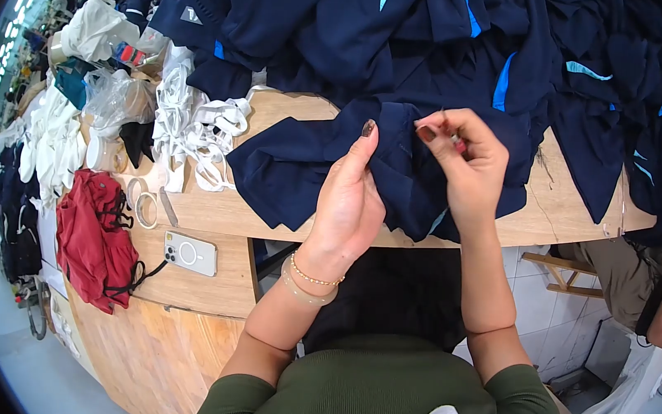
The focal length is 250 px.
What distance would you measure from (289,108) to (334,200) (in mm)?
303

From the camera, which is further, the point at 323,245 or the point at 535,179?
the point at 535,179

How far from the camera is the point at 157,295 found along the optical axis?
0.550m

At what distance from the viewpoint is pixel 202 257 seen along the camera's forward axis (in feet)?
1.674

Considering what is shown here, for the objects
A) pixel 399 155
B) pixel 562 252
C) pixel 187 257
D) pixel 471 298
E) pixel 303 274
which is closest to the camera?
pixel 399 155

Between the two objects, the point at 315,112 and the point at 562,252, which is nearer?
the point at 315,112

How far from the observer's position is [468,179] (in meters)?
0.189

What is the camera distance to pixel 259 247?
52.4 cm

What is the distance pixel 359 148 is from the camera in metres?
0.216

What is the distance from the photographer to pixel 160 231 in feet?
1.767

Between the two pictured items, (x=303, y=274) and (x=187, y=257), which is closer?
(x=303, y=274)

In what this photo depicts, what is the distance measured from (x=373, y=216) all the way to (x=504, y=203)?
23.8cm

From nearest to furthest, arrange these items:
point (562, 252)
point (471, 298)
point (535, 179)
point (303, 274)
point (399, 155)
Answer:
point (399, 155)
point (303, 274)
point (471, 298)
point (535, 179)
point (562, 252)

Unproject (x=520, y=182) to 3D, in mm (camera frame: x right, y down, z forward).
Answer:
(307, -36, 327)

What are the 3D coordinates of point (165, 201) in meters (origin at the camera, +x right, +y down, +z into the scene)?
(-0.377, -0.007, 0.489)

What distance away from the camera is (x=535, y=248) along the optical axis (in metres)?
1.115

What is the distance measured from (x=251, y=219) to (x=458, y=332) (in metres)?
0.439

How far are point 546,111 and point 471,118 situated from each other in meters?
0.375

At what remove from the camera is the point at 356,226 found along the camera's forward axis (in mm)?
230

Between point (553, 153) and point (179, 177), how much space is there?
79.2cm

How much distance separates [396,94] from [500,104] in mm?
161

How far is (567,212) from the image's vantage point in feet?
1.202

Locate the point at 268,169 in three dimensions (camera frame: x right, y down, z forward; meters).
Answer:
(-0.109, -0.064, 0.430)
